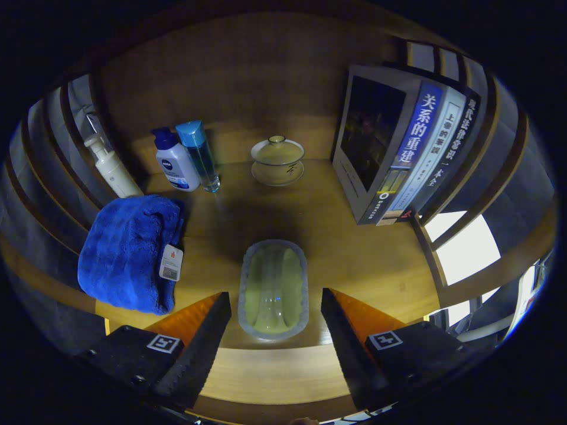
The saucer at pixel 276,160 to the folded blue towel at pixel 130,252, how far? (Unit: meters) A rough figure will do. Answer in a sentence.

Measured in 3D, the distance from the saucer at pixel 276,160 to the folded blue towel at pixel 130,252 is 0.25 m.

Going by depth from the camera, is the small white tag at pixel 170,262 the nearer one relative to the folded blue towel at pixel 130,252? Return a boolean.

false

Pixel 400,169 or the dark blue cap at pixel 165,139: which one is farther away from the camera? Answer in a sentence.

Of pixel 400,169 and the dark blue cap at pixel 165,139, the one sitting further away is the dark blue cap at pixel 165,139.

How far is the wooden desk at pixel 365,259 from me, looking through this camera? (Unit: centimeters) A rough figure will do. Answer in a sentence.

The distance from the camera to the wooden desk at pixel 365,259 is 25 cm.

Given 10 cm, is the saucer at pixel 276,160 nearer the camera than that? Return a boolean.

false

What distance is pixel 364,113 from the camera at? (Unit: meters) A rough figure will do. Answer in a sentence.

Relative to the camera, pixel 364,113 sits at a depth of 0.22 m.

